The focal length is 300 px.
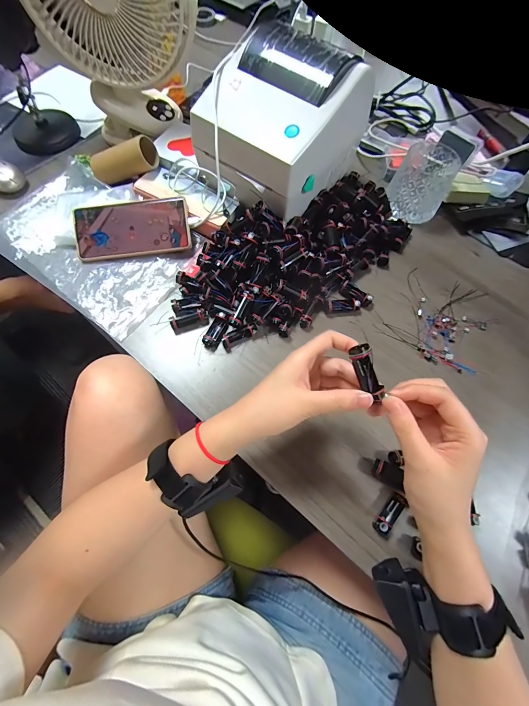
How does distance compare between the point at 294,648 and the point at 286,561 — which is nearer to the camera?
the point at 294,648

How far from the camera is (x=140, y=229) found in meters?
0.44

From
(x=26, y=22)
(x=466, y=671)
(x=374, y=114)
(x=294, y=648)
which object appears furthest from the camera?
(x=374, y=114)

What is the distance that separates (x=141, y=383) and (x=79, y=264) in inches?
9.18

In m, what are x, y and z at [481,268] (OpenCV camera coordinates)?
(0.333, -0.130, 0.465)

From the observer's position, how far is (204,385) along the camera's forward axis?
38.0 centimetres

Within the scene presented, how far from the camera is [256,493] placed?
0.98 m

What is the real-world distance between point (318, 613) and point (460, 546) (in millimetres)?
279

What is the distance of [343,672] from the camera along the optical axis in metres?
0.37

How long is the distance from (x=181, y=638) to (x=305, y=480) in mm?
208

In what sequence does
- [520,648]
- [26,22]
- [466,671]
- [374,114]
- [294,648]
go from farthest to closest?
[374,114]
[26,22]
[294,648]
[520,648]
[466,671]

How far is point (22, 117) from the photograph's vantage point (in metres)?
0.52

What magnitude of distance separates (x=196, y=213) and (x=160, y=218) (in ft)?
0.17

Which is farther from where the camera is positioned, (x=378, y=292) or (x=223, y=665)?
(x=378, y=292)

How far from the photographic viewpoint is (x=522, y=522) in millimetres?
330

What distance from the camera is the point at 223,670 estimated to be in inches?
11.41

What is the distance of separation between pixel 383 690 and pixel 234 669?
222 millimetres

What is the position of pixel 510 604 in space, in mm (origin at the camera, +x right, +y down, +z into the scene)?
(249, 255, 307)

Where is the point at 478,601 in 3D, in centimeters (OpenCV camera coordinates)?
(16.4, 19.1, 23.3)

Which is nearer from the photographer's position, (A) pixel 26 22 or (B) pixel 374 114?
(A) pixel 26 22

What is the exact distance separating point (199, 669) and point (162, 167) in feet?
2.05

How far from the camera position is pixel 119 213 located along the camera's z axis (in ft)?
1.43

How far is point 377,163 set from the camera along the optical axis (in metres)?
0.56
